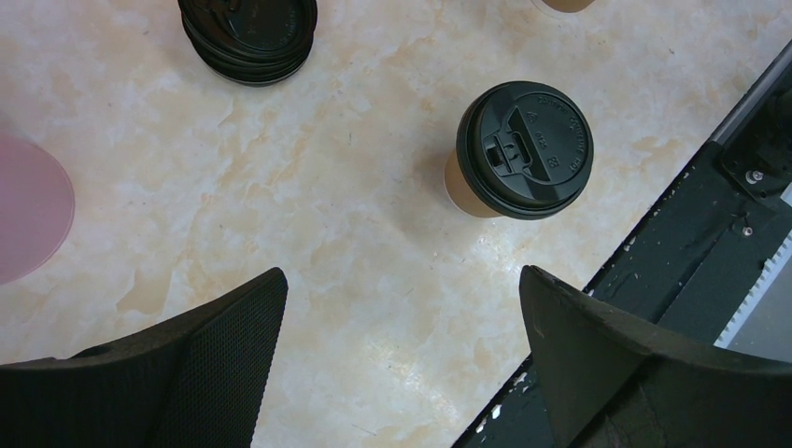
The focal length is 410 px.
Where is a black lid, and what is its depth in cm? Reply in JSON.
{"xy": [523, 135], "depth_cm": 24.3}
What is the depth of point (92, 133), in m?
0.296
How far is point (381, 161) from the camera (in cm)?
33.2
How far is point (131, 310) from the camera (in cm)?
28.4
